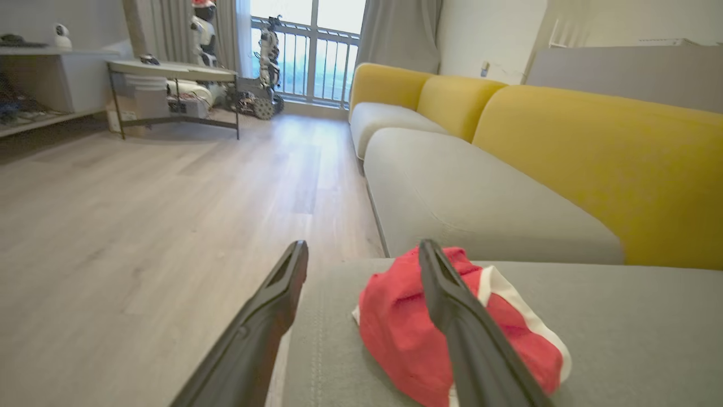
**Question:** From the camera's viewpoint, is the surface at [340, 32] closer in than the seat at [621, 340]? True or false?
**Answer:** false

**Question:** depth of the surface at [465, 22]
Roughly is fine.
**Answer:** ~252 cm

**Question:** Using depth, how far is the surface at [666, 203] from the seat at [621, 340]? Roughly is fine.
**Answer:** ~53 cm

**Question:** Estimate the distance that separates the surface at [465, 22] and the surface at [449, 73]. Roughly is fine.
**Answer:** ~44 cm

